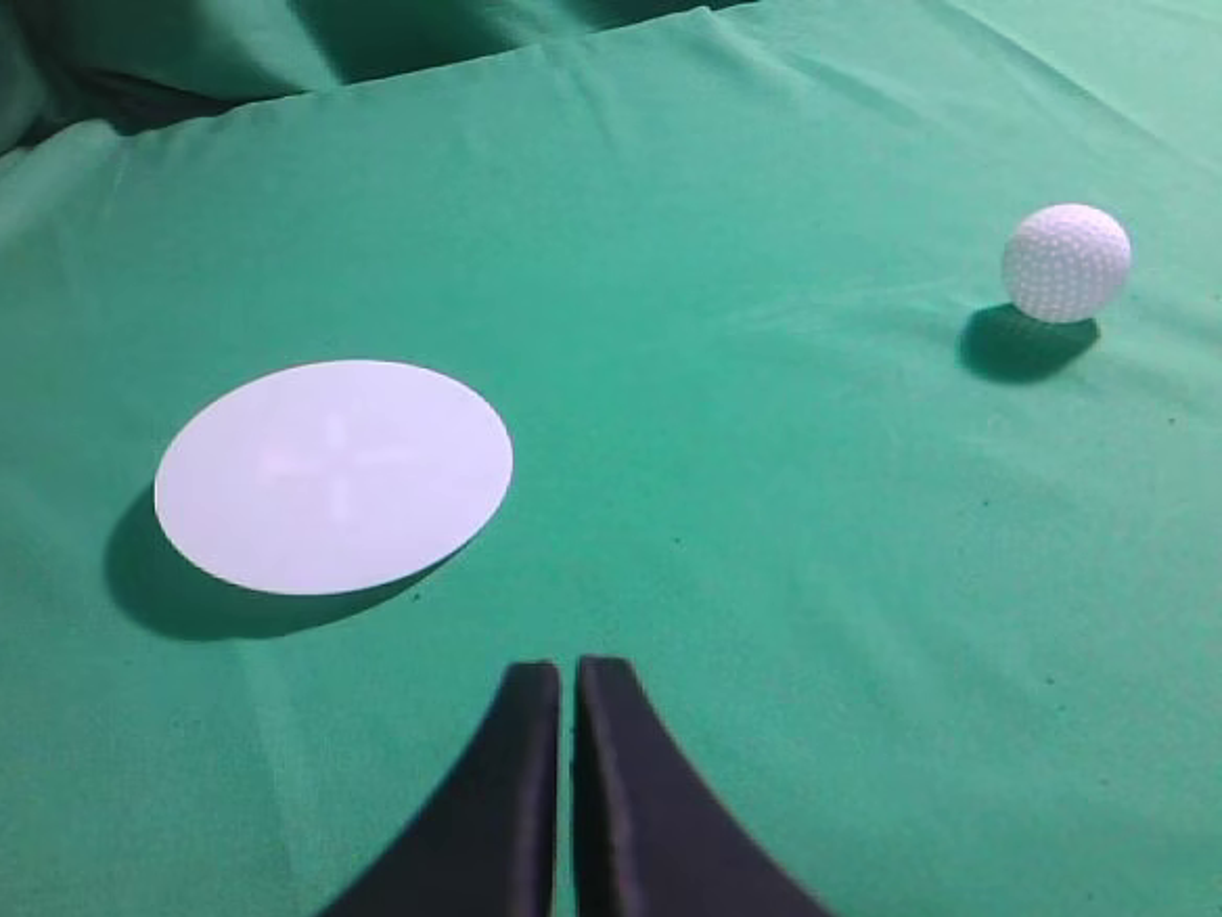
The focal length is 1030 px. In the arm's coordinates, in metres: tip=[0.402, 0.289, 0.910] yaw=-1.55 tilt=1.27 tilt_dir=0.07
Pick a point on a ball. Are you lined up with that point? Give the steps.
Ball: pixel (1066, 264)
Going straight down, the gripper lands: below the picture
Offset right in the picture ~ 0.155 m
Offset up in the picture ~ 0.238 m
Picture right, in the arm's axes = (cos(yaw), sin(yaw)) = (cos(-1.55), sin(-1.55)) = (0.021, -1.000)
Picture up, in the arm's axes = (-sin(yaw), cos(yaw)) = (1.000, 0.021)
Move = offset right * picture right + offset up * picture up = 0.155 * (0.021, -1.000) + 0.238 * (1.000, 0.021) = (0.241, -0.150) m
New position = tip + move = (0.402, 0.289) + (0.241, -0.150) = (0.643, 0.139) m
Length of the move = sqrt(0.241**2 + (-0.150)**2) = 0.284 m
Lined up (within 0.02 m)? 0.284 >= 0.02, so no
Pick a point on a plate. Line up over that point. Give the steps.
Plate: pixel (333, 478)
Going straight down, the gripper lands: below the picture
Offset right in the picture ~ -0.094 m
Offset up in the picture ~ 0.195 m
Picture right, in the arm's axes = (cos(yaw), sin(yaw)) = (cos(-1.55), sin(-1.55)) = (0.021, -1.000)
Picture up, in the arm's axes = (-sin(yaw), cos(yaw)) = (1.000, 0.021)
Move = offset right * picture right + offset up * picture up = -0.094 * (0.021, -1.000) + 0.195 * (1.000, 0.021) = (0.193, 0.098) m
New position = tip + move = (0.402, 0.289) + (0.193, 0.098) = (0.595, 0.387) m
Length of the move = sqrt(0.193**2 + 0.098**2) = 0.216 m
Lined up before the move (within 0.02 m)? 0.216 >= 0.02, so no
